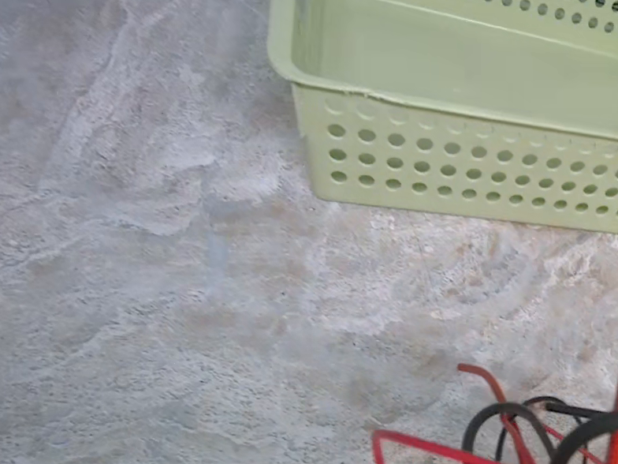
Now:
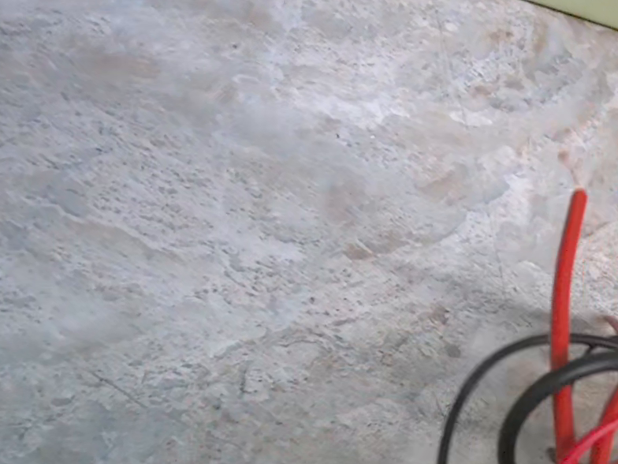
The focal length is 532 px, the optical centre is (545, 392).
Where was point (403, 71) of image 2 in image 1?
[396, 288]
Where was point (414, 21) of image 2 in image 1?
[402, 250]
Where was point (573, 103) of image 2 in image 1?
[520, 288]
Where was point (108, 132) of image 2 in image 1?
[207, 368]
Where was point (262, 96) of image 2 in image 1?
[303, 325]
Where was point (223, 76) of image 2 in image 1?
[276, 316]
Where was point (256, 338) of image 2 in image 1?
out of view
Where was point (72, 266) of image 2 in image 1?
[190, 463]
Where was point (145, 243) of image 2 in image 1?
[233, 441]
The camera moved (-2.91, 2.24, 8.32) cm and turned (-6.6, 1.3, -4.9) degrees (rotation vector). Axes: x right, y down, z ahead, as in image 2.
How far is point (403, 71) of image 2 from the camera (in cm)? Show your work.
In image 1: (396, 288)
Lens distortion: small, but non-square pixels can throw off triangulation
Estimated depth ≈ 21.4 cm
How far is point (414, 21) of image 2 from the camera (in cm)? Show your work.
In image 1: (402, 250)
Lens distortion: small, but non-square pixels can throw off triangulation
Estimated depth ≈ 22.4 cm
